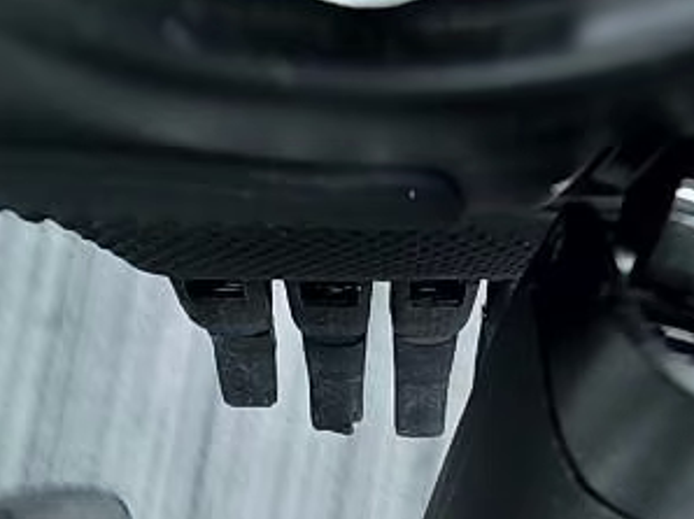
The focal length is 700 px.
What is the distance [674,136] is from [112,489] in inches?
22.79

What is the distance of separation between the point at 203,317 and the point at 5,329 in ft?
1.649

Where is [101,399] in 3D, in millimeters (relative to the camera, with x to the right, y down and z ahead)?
(-199, 114, 575)

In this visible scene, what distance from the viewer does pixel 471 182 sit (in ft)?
0.206

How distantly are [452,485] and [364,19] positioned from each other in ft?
0.129

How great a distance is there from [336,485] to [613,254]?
0.593 m

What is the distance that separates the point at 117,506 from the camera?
1.738 feet

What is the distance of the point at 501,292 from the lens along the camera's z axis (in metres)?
0.095

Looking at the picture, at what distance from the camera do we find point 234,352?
0.503 feet

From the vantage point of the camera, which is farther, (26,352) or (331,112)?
(26,352)

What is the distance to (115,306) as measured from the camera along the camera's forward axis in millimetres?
599

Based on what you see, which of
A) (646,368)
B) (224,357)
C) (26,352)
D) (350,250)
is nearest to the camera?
(646,368)

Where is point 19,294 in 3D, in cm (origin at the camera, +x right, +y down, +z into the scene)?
(-25.7, 3.0, 58.0)

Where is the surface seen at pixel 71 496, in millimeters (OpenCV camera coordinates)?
(-198, 170, 497)

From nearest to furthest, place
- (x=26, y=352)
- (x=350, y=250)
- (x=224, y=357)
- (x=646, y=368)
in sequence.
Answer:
1. (x=646, y=368)
2. (x=350, y=250)
3. (x=224, y=357)
4. (x=26, y=352)

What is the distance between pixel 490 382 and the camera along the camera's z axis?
60 millimetres

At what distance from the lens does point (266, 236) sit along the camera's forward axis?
86 millimetres

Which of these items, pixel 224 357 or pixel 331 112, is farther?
pixel 224 357

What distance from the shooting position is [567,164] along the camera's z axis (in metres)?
0.060

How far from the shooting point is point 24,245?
59.1 centimetres

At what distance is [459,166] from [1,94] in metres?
0.035

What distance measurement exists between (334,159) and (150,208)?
0.019 m

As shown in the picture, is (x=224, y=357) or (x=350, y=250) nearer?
(x=350, y=250)
